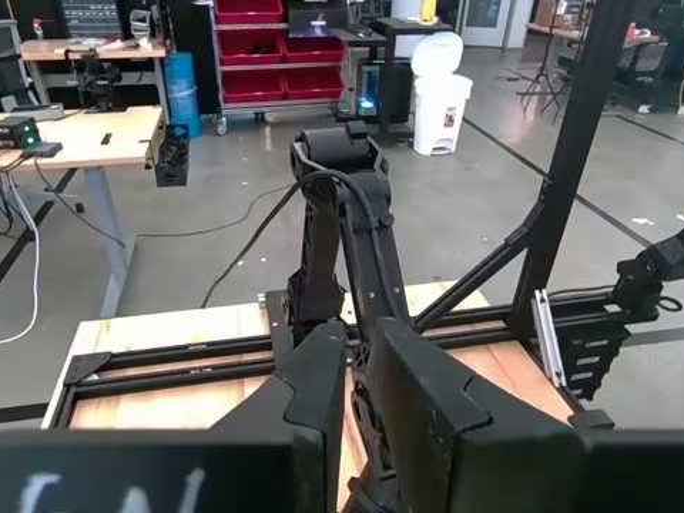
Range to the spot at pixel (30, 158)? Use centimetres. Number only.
163.8
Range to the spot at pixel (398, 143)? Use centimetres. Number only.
419.0
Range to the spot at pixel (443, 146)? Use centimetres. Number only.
397.6
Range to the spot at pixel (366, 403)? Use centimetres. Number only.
40.2
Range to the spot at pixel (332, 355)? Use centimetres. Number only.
8.3
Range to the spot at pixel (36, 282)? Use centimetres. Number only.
228.2
